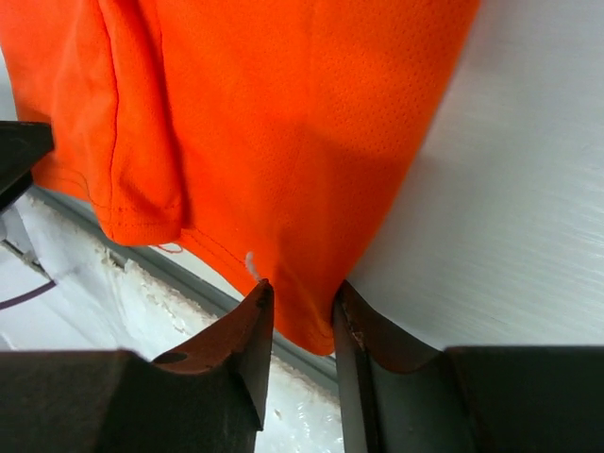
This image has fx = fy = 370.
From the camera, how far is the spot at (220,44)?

Estimated at 120 mm.

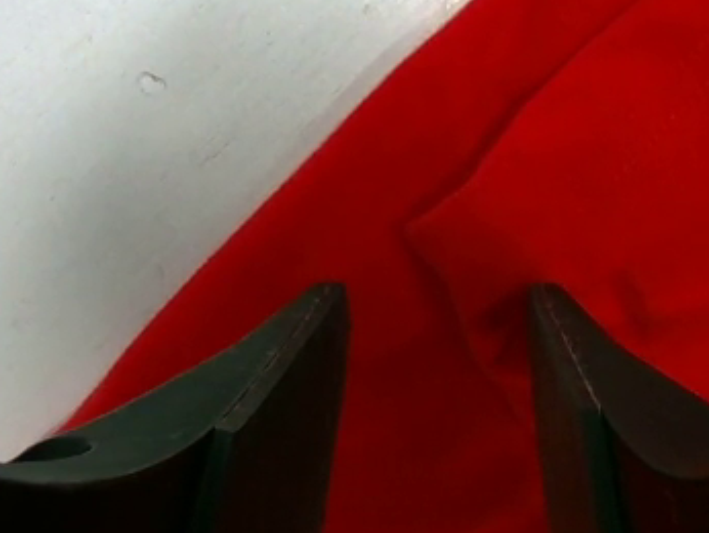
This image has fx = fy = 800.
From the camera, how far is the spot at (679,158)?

Estimated at 139 mm.

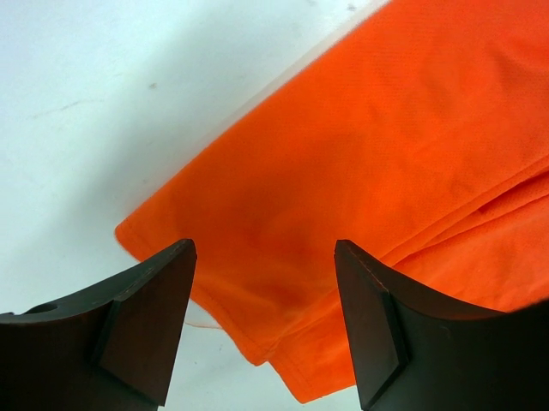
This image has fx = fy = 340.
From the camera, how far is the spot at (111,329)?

Estimated at 78 mm.

